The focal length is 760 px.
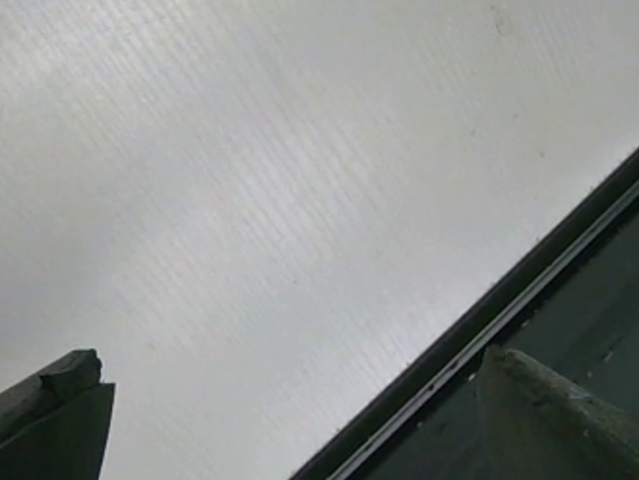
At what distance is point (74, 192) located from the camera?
0.304 meters

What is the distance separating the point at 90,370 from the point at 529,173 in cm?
32.0

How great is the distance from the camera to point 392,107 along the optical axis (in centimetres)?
36.4

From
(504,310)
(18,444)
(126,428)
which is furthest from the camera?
(504,310)

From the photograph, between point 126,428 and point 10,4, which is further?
point 126,428

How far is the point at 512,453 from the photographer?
0.416ft

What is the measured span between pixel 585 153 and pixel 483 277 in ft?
0.301

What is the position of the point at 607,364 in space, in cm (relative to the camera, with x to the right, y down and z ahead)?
(17.9, 7.8, 47.3)

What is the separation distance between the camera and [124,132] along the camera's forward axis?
1.013ft

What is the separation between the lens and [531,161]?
0.410 m

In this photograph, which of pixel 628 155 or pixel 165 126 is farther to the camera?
pixel 628 155

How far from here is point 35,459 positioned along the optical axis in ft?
0.349

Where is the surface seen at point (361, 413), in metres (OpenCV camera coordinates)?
(0.022, 0.091, 0.395)

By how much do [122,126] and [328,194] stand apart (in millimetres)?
100

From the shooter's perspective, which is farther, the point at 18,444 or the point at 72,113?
the point at 72,113

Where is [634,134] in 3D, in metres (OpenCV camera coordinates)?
(0.180, -0.060, 0.441)

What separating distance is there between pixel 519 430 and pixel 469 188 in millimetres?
282

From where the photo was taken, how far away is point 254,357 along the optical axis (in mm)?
356

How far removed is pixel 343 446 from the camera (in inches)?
15.61

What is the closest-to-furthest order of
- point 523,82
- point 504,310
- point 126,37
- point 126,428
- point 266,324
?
point 126,37 → point 126,428 → point 266,324 → point 523,82 → point 504,310

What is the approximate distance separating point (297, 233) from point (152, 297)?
0.073 metres

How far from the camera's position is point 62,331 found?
0.313 meters

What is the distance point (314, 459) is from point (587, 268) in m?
0.198
